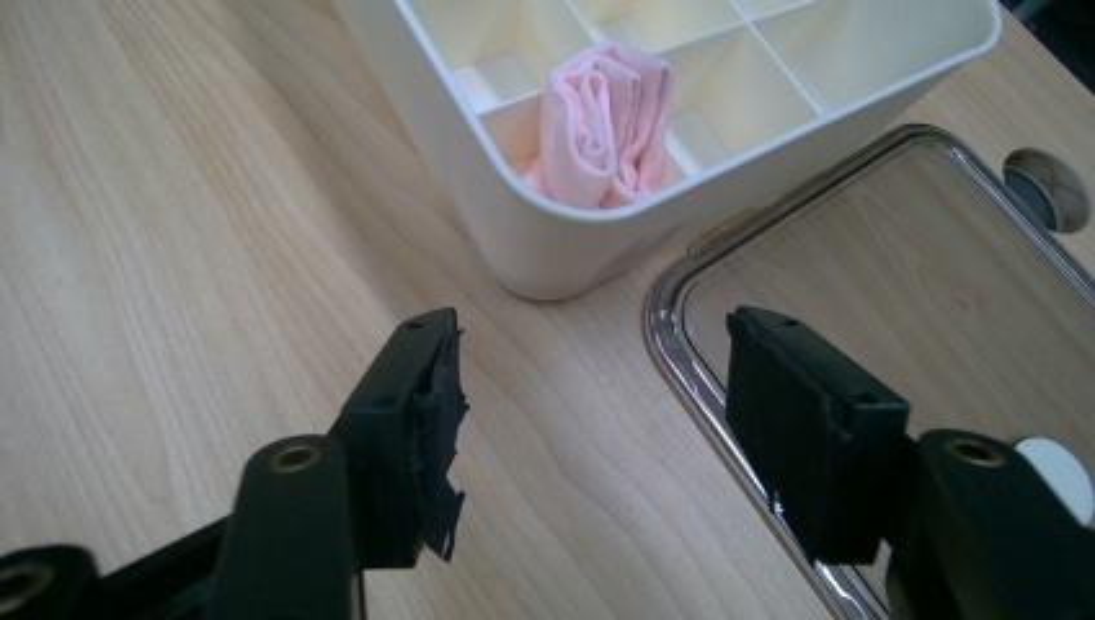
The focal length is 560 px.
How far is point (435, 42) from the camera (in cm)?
21.8
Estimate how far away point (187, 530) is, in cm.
16.5
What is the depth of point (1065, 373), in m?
0.242
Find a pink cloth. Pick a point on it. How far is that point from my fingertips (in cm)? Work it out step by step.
Where the fingertips would meet: pixel (591, 342), depth: about 11.2 cm
Pink cloth: pixel (597, 166), depth: about 16.5 cm
Ahead = object depth - fingertip depth = 16.5 - 11.2 = 5.3 cm
Right of the fingertips: about 0.6 cm
Down from the fingertips: about -4.9 cm
Distance = sqrt(ahead^2 + right^2 + down^2) = sqrt(5.3^2 + 0.6^2 + (-4.9)^2) = 7.2 cm
